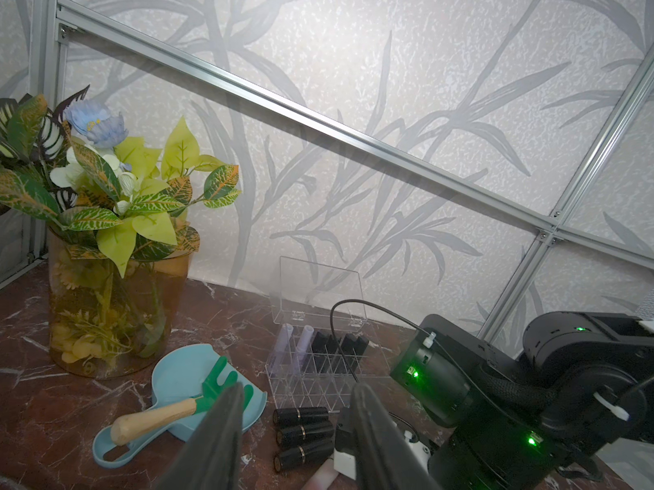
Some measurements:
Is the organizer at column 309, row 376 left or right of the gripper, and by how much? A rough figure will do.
Right by 0.02 m.

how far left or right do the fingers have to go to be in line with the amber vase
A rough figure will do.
Left by 0.22 m.

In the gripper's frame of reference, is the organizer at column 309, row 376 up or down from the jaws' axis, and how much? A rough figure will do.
Down by 0.30 m.

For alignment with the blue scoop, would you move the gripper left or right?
Left.

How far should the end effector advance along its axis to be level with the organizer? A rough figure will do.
About 0.25 m.

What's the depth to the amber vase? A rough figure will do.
About 0.33 m.

